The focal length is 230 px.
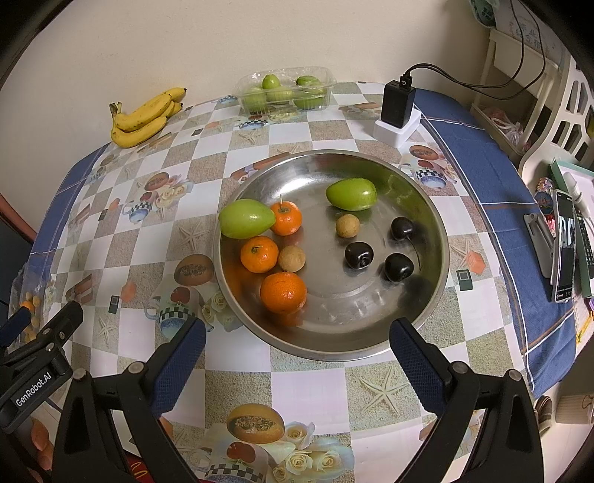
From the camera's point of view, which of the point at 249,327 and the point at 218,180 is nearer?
the point at 249,327

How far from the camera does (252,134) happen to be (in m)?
0.339

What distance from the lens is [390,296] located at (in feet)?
0.680

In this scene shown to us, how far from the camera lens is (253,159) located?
0.308 meters

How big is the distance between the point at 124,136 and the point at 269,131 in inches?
15.02

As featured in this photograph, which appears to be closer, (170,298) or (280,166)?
(170,298)

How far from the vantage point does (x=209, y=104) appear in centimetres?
43.3

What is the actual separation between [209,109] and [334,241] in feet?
1.433

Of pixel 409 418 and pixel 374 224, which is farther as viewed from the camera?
pixel 374 224

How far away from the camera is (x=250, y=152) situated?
31.6 cm

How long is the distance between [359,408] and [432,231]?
187 millimetres

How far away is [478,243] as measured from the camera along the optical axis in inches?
8.60

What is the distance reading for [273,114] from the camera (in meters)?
0.366

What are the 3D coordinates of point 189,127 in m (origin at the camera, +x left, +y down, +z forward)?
(0.223, -0.269, 0.386)

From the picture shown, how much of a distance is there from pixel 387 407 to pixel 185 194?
1.168 ft

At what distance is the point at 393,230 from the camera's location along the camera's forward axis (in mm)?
226

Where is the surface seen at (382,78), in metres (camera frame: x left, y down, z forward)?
(-0.212, -0.435, 0.405)

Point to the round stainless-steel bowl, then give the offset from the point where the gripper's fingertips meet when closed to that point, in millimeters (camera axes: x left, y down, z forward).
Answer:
(427, 297), offset (-117, 1, 49)
